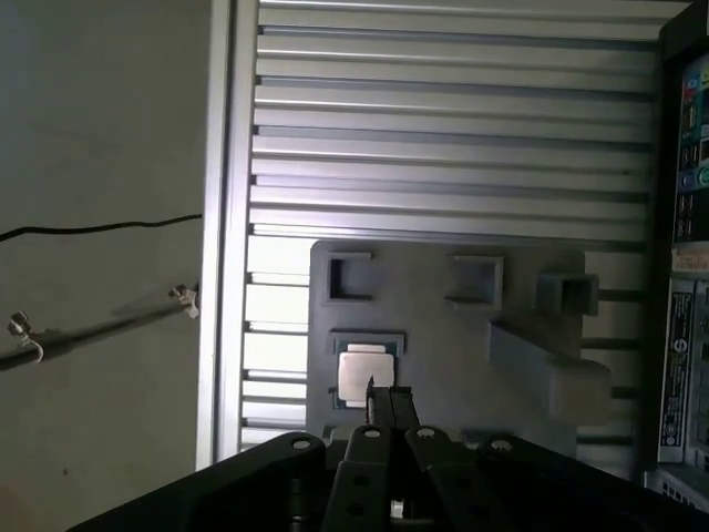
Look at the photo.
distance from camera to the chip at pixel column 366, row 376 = 33 centimetres
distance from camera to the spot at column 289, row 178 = 35 centimetres
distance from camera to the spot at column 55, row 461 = 122 centimetres
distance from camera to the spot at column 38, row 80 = 119 centimetres
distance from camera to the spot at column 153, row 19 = 117 centimetres
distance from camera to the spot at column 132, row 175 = 119 centimetres
